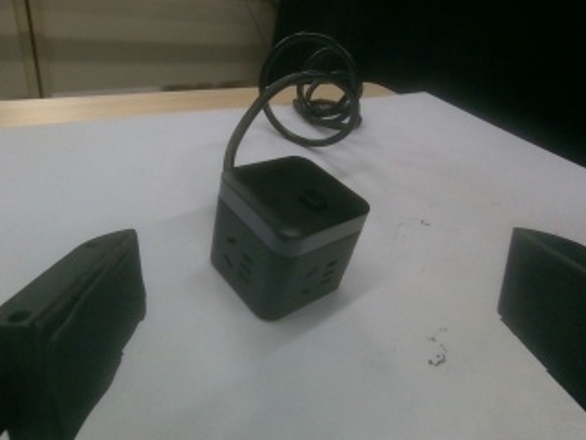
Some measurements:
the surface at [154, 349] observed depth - 174 mm
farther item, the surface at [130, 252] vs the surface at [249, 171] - the surface at [249, 171]
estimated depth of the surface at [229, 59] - 1691 mm
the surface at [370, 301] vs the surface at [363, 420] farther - the surface at [370, 301]
